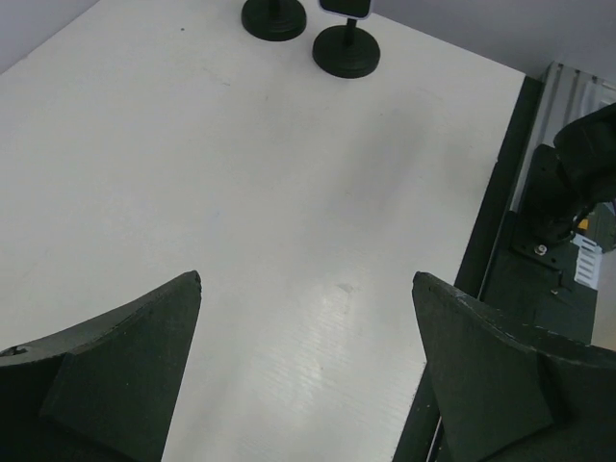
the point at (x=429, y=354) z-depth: 12.7 centimetres
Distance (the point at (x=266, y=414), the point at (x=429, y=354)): 30.3 centimetres
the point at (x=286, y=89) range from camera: 57.7 centimetres
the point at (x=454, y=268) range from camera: 47.3 centimetres
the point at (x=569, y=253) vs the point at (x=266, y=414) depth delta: 10.4 centimetres
